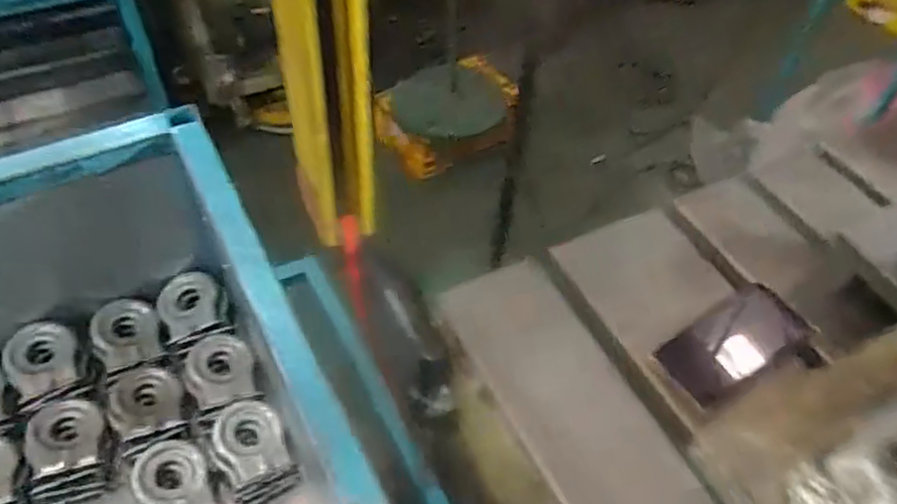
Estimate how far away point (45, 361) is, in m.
0.954
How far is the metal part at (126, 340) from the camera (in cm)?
104.0
